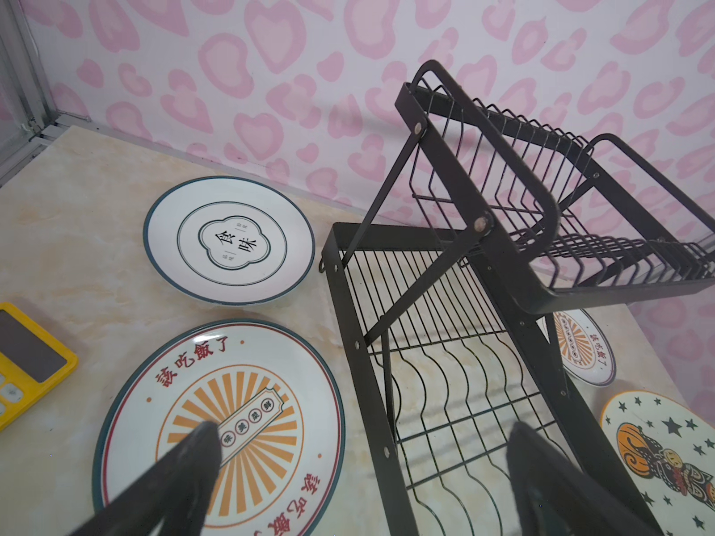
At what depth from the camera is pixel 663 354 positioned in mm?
667

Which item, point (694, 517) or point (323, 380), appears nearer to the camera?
point (323, 380)

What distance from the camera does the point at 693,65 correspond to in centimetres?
39.9

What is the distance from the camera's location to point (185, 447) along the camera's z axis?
0.08m

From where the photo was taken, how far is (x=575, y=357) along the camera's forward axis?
20.40 inches

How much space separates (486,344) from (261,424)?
32.8 centimetres

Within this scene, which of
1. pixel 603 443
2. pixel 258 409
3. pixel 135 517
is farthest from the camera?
pixel 603 443

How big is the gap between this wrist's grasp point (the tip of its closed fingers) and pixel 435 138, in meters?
0.19

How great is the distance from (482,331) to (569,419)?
145 millimetres

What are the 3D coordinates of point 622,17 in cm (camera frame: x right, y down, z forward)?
(32.4, -28.7, 36.3)

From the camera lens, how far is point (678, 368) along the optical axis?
64.1 centimetres

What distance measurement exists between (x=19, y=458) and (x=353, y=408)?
27.1cm

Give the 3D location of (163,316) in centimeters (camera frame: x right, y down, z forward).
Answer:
(-20.5, 4.7, 31.8)

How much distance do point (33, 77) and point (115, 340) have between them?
36.8 cm

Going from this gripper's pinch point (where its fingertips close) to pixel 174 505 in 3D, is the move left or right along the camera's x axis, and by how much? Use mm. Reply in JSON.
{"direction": "left", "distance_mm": 45}

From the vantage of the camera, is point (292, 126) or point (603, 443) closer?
point (603, 443)

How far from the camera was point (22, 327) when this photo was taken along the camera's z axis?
0.26 m

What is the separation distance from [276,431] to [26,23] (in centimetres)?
53.8

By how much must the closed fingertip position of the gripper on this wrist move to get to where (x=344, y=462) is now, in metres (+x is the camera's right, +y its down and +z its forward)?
(-0.013, 0.132, 0.208)

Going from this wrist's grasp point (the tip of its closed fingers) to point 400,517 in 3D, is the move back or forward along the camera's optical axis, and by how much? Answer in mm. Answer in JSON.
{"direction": "forward", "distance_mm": 151}

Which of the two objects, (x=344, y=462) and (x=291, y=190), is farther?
(x=291, y=190)

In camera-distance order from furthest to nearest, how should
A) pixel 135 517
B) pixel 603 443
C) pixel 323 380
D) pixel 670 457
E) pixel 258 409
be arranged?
pixel 670 457 → pixel 603 443 → pixel 323 380 → pixel 258 409 → pixel 135 517

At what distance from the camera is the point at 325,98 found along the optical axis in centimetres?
43.0

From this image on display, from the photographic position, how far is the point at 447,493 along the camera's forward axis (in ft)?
1.03

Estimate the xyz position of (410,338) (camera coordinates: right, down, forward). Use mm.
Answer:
(71, 90, 406)

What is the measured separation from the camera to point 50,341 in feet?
0.85

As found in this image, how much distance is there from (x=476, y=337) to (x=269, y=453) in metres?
0.32
